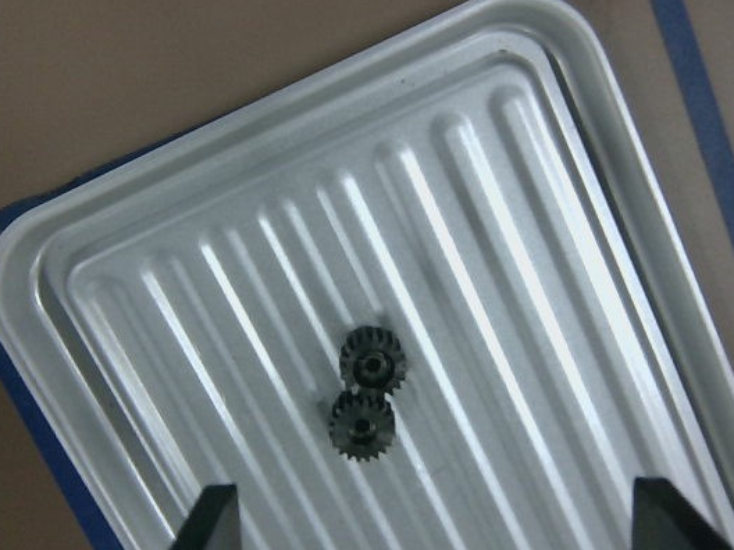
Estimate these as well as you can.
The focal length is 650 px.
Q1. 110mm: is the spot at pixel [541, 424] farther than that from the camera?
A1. Yes.

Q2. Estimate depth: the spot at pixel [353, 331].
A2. The depth is 211mm.

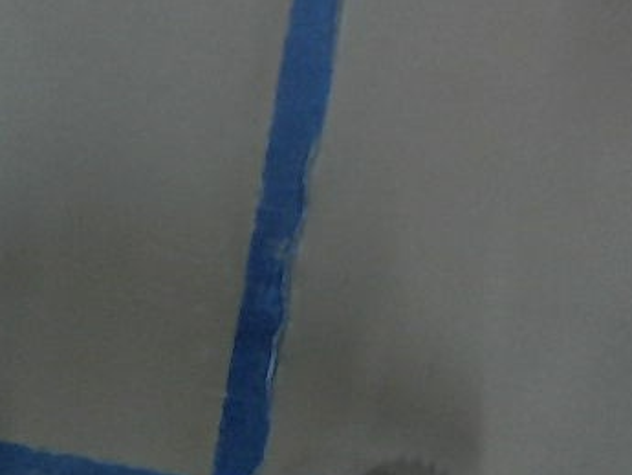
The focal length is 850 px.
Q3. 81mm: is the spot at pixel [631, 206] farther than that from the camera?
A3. Yes.

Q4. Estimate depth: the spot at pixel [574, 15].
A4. The depth is 160mm.

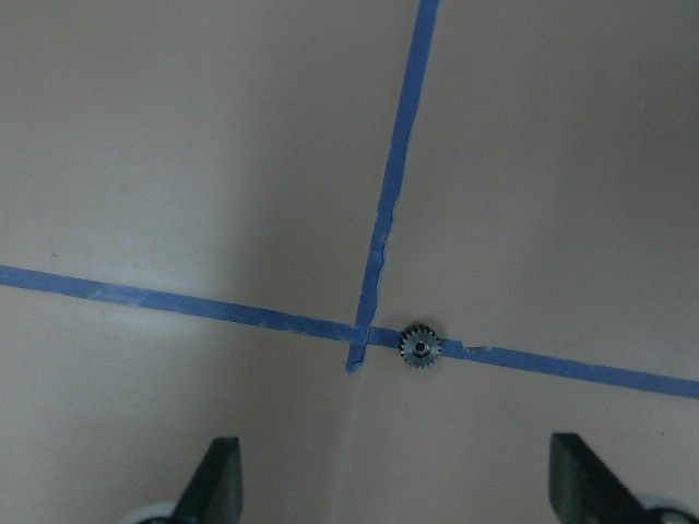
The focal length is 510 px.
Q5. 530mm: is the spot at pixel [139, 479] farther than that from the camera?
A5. No.

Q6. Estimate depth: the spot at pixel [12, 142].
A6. The depth is 254mm.

